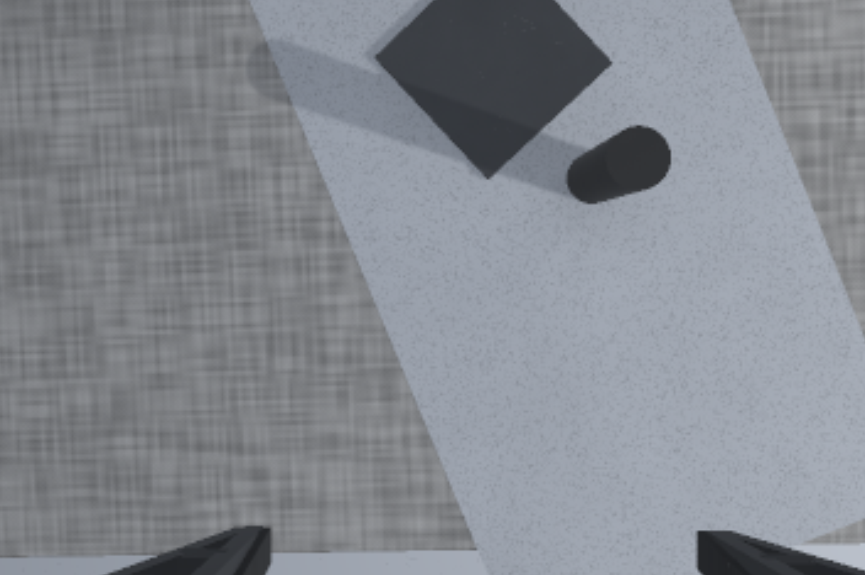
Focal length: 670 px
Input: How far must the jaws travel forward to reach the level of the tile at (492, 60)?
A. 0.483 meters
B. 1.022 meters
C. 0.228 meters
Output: C. 0.228 meters
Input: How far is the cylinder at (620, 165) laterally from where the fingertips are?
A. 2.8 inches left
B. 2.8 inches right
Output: B. 2.8 inches right
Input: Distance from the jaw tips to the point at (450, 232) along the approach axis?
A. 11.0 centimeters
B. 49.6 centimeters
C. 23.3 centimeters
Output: C. 23.3 centimeters
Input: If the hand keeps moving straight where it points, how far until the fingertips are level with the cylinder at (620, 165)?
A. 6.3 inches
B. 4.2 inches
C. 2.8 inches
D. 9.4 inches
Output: A. 6.3 inches
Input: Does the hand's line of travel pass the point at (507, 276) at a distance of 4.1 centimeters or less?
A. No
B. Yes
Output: A. No
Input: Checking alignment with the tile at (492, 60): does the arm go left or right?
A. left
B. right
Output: B. right
